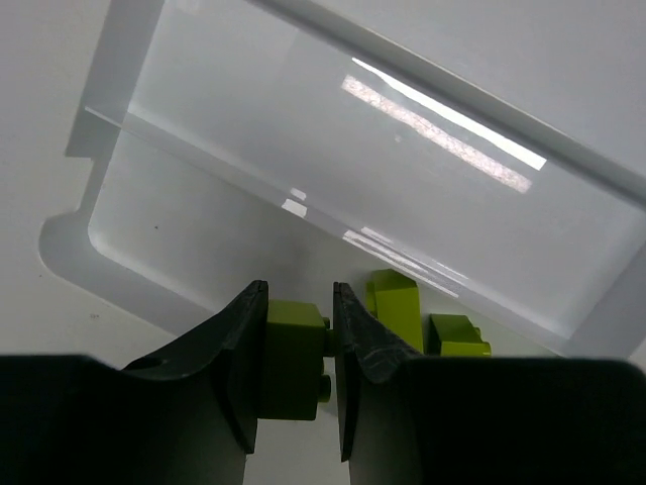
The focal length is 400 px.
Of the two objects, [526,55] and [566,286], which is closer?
[526,55]

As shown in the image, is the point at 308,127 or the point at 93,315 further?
the point at 93,315

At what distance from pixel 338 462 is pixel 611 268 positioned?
186 millimetres

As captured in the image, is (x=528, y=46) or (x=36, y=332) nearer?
(x=528, y=46)

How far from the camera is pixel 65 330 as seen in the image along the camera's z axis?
0.789ft

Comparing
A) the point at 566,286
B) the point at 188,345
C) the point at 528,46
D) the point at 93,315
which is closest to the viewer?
the point at 188,345

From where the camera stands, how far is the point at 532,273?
0.200m

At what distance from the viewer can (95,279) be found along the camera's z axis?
206 millimetres

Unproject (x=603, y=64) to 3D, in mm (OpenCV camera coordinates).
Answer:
(128, -81, 175)

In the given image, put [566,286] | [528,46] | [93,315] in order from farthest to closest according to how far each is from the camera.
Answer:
[93,315] → [566,286] → [528,46]

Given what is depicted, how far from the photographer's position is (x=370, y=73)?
18.6 cm

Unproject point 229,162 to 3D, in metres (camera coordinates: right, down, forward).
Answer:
(-0.044, -0.043, 0.202)

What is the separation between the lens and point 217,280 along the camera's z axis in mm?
219

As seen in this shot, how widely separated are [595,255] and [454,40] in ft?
0.409

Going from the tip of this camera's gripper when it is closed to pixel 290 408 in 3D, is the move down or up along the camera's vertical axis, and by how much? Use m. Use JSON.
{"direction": "down", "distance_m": 0.034}

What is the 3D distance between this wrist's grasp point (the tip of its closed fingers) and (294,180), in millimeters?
72

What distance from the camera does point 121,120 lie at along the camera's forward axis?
7.86 inches

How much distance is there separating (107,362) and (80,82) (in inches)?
6.34

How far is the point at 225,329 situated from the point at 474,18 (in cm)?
17.3

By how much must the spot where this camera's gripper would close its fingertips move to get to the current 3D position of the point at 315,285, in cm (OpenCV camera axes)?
(0.5, 0.4, 6.4)

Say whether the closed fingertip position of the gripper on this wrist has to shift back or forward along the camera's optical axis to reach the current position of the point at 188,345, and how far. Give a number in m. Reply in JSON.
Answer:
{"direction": "back", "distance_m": 0.063}

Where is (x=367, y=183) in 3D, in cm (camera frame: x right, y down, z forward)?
(2.6, -3.1, 19.8)

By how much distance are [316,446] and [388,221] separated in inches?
5.70

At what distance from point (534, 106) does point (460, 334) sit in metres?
0.111

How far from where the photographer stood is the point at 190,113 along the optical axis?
0.199 m

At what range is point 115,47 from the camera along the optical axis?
0.177 metres

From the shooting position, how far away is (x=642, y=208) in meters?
0.187
